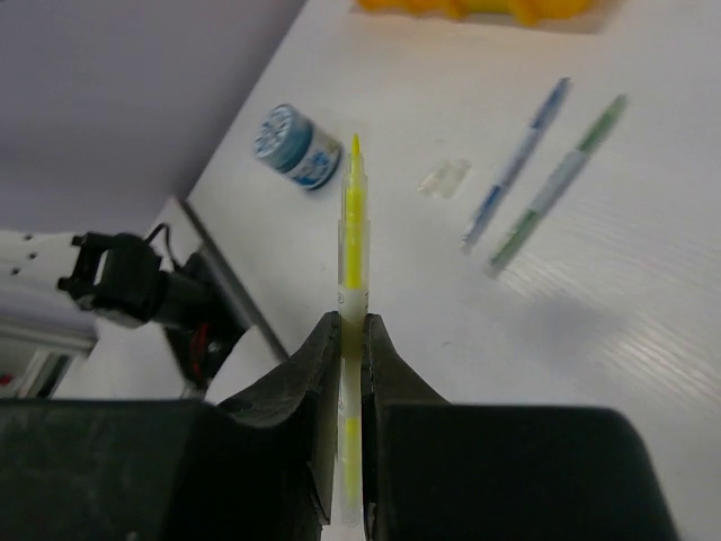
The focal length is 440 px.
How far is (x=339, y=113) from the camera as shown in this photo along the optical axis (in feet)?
1.659

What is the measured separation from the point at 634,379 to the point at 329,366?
0.662 ft

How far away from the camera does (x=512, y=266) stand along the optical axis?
0.977 feet

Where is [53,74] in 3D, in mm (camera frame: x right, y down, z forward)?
(-428, -260, 591)

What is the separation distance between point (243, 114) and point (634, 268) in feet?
1.988

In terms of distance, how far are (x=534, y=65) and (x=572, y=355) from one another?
0.749ft

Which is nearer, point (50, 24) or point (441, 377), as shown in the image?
point (441, 377)

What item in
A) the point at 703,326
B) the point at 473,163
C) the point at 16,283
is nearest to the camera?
the point at 703,326

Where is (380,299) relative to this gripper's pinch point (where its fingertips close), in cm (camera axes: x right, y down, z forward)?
(1.4, 0.7, 21.7)

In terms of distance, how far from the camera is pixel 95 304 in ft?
1.403

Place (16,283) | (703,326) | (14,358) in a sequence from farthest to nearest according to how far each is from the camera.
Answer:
(14,358) > (16,283) > (703,326)

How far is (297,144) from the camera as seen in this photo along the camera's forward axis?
17.13 inches

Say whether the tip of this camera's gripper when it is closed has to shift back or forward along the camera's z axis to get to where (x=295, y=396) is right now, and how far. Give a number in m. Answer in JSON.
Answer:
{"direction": "back", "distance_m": 0.069}

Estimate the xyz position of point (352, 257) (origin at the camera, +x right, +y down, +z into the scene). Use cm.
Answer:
(-0.5, -0.3, 12.7)

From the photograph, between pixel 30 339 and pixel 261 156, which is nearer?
pixel 261 156

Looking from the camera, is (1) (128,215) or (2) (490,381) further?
(1) (128,215)

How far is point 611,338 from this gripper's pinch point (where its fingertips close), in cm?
16.9

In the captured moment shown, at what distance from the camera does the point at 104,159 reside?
66.7cm

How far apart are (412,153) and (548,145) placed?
0.416ft

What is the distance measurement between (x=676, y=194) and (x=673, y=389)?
4.25 inches

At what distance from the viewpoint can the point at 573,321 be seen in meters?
0.259

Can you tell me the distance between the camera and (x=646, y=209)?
0.254 metres

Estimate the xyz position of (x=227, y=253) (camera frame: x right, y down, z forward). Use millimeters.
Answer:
(-184, -18, 567)

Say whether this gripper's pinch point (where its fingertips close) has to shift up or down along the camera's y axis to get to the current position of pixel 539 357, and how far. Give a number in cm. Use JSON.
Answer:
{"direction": "down", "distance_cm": 3.5}

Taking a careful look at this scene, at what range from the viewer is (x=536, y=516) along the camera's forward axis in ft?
0.095

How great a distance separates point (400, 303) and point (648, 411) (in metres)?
0.180

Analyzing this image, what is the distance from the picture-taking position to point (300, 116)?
0.438m
